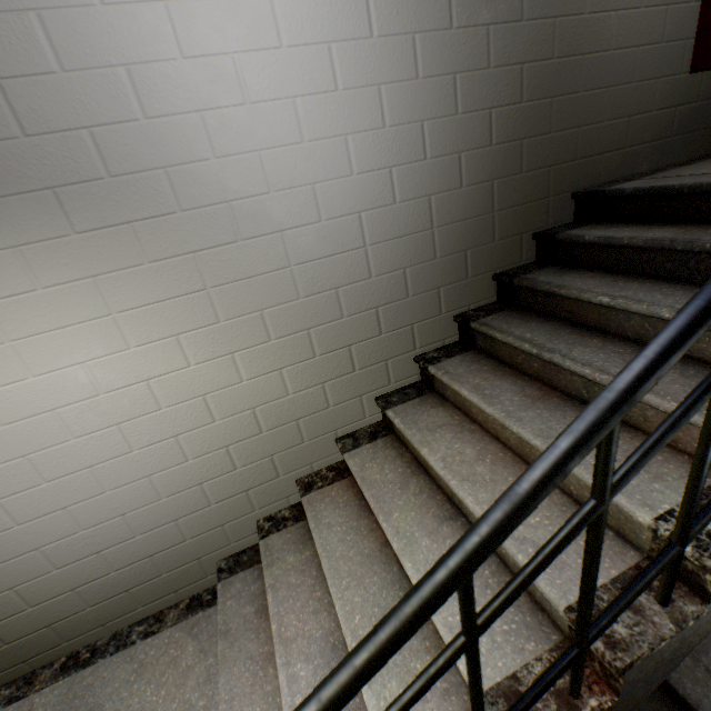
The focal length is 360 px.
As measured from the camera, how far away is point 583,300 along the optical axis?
1648mm

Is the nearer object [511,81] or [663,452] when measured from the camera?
[663,452]

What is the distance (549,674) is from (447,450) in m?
0.86

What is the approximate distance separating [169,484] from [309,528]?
803 millimetres

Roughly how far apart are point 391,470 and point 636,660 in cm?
110

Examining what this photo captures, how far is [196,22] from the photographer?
1312 mm

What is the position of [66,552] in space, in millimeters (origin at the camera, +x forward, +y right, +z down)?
(1824, -1485, 1012)

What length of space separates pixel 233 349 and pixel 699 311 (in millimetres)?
1670

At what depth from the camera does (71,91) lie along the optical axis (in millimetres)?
1259

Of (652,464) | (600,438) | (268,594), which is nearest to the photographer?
(600,438)

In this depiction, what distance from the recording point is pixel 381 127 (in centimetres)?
166

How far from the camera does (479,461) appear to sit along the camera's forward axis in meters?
1.55

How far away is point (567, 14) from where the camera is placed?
5.87 ft

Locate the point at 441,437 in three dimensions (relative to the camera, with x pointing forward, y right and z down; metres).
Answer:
(1.74, 0.42, 0.40)

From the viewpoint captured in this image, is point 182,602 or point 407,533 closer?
point 407,533

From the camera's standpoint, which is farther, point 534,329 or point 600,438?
point 534,329

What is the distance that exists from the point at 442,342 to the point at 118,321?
5.62 feet

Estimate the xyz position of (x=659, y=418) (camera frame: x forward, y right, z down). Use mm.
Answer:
(1219, 1042, 215)

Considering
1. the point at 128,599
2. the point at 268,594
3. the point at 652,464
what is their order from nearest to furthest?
the point at 652,464 → the point at 268,594 → the point at 128,599

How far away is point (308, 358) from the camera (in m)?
1.93

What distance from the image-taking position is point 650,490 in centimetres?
108

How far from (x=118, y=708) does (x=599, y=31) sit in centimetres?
423

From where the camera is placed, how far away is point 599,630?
0.86 m
